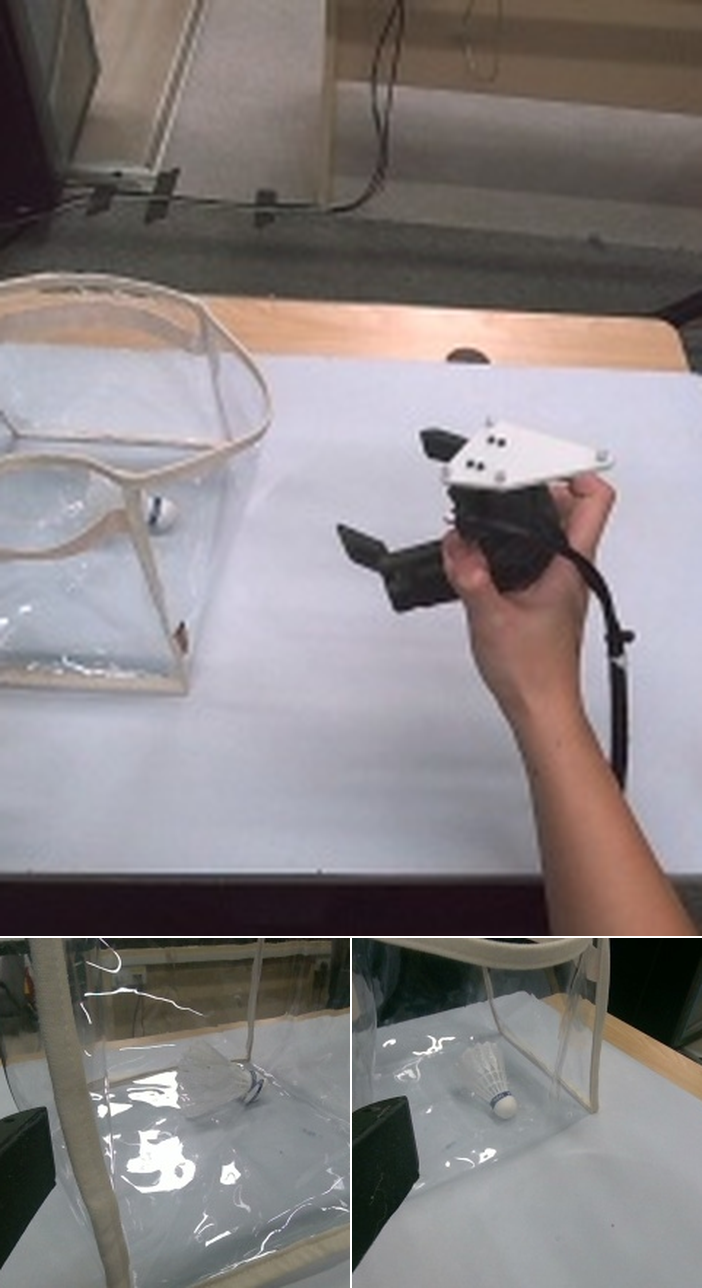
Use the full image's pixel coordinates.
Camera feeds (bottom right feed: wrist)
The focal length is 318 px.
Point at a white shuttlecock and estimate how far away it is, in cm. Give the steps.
Position in the image: (489, 1081)
Edge pixels: (472, 1088), (505, 1076)
Size in pixels = sqrt((505 - 472)**2 + (1088 - 1076)**2) = 35 px
Physical size ~ 3.8 cm
Distance = focal length * physical size / size in pixels = 318 * 3.8 / 35 = 34.5 cm
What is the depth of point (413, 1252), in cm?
23.8
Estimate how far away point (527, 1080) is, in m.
0.394
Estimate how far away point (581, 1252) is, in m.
0.245
